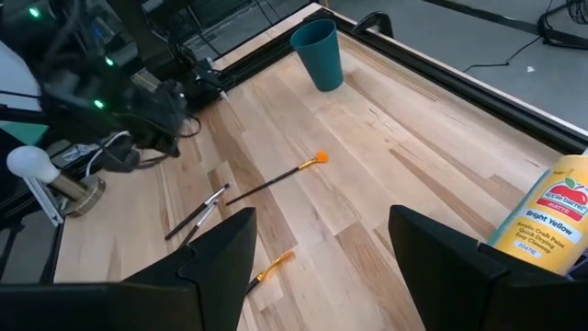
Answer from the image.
The forward distance from the fingertips along the gripper's axis to the yellow bottle is 4 in.
The forward distance from the fingertips along the gripper's axis to the orange-tipped brush at column 322, row 157 is 14 in.
The forward distance from the fingertips along the gripper's axis to the dark teal cup is 17 in.
The gripper, to aim squarely at the yellow bottle, must move in the image down.
Aiming the end effector at the dark teal cup requires, in the camera image, a move up.
